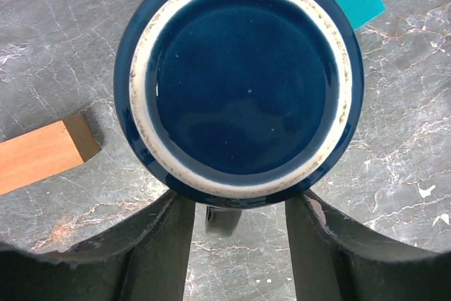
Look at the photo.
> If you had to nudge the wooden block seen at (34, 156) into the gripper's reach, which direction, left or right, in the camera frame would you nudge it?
right
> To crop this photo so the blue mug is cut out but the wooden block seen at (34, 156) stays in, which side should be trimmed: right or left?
right
